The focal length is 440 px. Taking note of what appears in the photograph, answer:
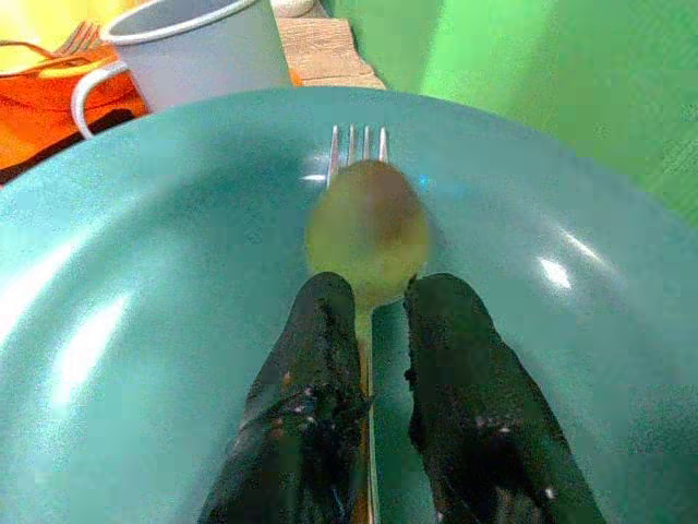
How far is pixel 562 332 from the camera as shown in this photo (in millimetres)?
117

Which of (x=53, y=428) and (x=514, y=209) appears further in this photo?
(x=514, y=209)

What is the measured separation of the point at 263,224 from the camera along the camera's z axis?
0.475 ft

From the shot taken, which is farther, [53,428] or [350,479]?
[53,428]

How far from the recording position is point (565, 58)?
14.4 cm

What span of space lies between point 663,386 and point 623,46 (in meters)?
0.095

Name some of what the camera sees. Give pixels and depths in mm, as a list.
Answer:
- spoon [365, 224]: 123 mm
- fork [354, 143]: 150 mm

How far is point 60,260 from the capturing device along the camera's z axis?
120mm

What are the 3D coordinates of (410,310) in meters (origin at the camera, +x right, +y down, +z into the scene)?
(0.012, 0.010, 0.087)

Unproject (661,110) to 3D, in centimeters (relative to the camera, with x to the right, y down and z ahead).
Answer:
(8.6, -4.1, 12.0)

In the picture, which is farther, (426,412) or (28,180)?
(28,180)

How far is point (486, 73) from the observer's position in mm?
177

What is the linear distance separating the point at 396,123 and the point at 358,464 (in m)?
0.114

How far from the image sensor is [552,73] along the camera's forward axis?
14.8 centimetres

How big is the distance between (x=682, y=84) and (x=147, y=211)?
0.153 metres

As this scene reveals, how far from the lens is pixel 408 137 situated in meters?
0.150

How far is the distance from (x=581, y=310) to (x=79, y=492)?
131mm

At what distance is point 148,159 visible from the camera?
0.135m
